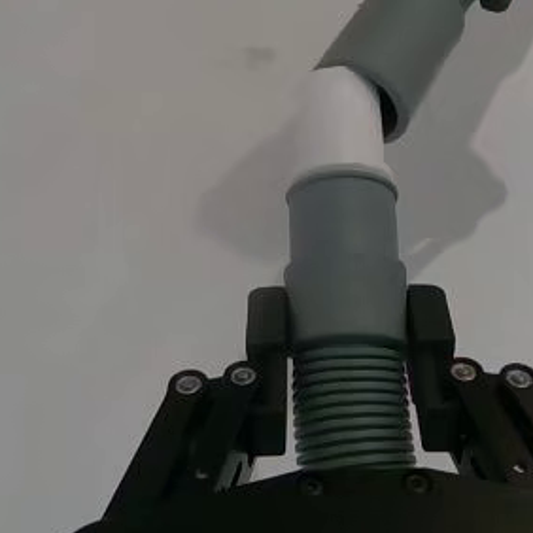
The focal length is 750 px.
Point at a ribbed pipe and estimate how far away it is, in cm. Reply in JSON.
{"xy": [350, 392], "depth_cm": 15.7}
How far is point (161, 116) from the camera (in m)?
0.398
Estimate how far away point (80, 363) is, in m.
0.320
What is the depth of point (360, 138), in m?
0.172
